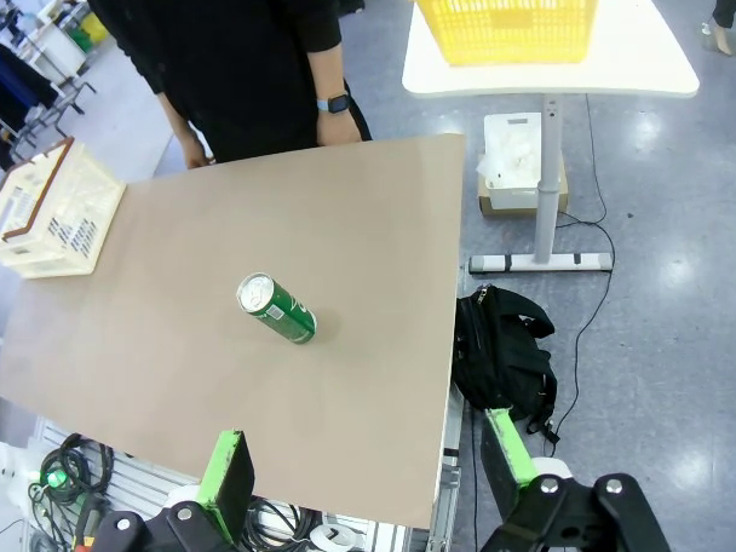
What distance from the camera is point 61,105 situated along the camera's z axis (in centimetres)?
368.9

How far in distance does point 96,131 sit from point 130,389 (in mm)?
3653

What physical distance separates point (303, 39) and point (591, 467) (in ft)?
4.51

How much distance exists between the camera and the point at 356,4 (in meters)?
2.63

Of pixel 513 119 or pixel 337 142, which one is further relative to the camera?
pixel 513 119

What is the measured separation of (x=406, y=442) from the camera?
52.3cm

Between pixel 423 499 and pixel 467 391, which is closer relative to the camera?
pixel 423 499

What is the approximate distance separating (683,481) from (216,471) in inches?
58.35

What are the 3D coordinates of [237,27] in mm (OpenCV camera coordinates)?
(-227, -434, 652)

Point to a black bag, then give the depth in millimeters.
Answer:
[504,350], 1048 millimeters

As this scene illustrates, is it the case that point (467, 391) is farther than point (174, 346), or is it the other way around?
point (467, 391)

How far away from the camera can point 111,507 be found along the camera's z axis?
2.455 feet

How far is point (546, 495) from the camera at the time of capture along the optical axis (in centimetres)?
10.1

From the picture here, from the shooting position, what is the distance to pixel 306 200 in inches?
29.37

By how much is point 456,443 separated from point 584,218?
3.153ft

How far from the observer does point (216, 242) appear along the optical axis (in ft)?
2.54

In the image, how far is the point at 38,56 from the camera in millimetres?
4102

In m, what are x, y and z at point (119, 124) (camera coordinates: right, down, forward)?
(-2.127, -1.309, 3.156)
